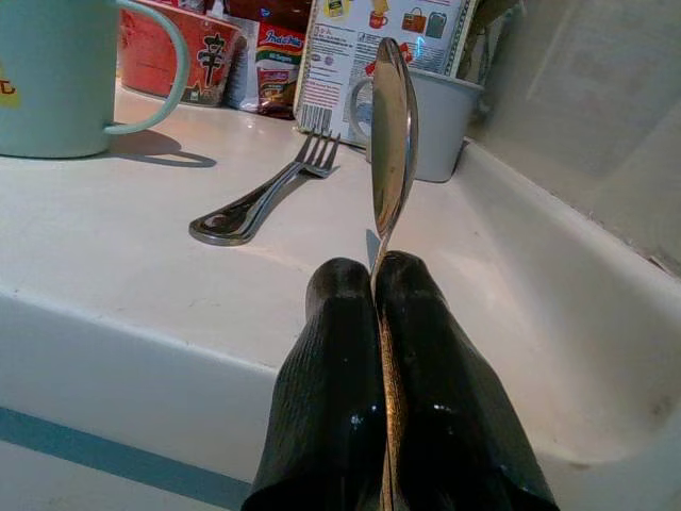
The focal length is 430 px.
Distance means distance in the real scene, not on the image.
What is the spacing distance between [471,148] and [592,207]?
0.717 feet

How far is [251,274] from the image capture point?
0.131 meters

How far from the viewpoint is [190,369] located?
95 mm

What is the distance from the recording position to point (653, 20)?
5.81 inches

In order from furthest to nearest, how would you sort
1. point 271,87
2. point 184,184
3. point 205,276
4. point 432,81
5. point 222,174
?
point 271,87 > point 432,81 > point 222,174 > point 184,184 > point 205,276

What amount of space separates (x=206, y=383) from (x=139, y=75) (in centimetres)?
42.1

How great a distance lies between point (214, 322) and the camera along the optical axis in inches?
4.08

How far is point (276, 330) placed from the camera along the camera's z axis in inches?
4.20

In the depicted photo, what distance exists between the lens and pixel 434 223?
237 mm

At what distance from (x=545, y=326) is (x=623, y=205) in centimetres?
4.6

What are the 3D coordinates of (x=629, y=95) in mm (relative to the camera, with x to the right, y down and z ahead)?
(103, -54, 151)

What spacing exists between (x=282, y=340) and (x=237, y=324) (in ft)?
0.039

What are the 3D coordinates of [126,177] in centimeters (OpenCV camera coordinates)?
(-9.0, -3.1, 18.4)

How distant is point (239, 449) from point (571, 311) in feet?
0.339

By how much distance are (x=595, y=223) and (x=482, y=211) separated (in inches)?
4.33

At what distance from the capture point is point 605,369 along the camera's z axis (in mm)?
108

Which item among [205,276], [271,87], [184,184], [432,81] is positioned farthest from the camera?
[271,87]

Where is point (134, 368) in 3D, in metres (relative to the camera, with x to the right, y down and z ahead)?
(-0.045, 0.027, 0.097)

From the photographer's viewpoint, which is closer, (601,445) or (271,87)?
(601,445)

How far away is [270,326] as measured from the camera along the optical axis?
108 mm

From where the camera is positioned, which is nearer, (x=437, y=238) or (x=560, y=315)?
(x=560, y=315)

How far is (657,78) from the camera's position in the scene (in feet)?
0.450

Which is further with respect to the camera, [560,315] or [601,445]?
[560,315]
